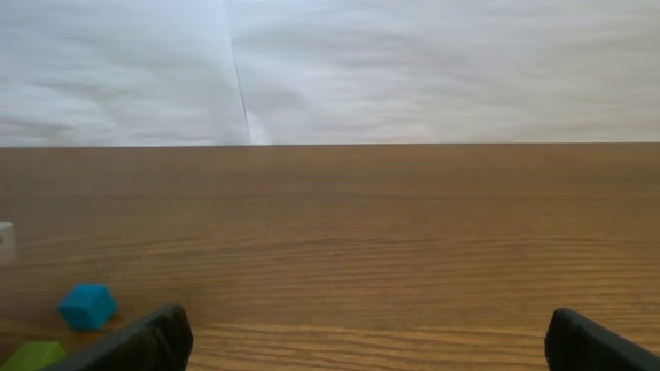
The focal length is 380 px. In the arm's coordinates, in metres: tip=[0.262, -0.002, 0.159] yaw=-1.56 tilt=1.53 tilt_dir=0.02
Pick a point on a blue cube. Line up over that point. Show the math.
Blue cube: at (87, 307)
Where the gripper would land: below the image
Offset right in the image ~ -0.238 m
Offset up in the image ~ 0.151 m
Image right, in the arm's axes = (cos(yaw), sin(yaw)) = (cos(-1.56), sin(-1.56)) = (0.011, -1.000)
Image up, in the arm's axes = (-sin(yaw), cos(yaw)) = (1.000, 0.011)
Move = offset right * image right + offset up * image up = -0.238 * (0.011, -1.000) + 0.151 * (1.000, 0.011) = (0.148, 0.240) m
Goal = tip + move = (0.262, -0.002) + (0.148, 0.240) = (0.410, 0.238) m
Distance to move = sqrt(0.148**2 + 0.240**2) = 0.282 m
Already lined up (within 0.02 m)? 0.282 >= 0.02, so no
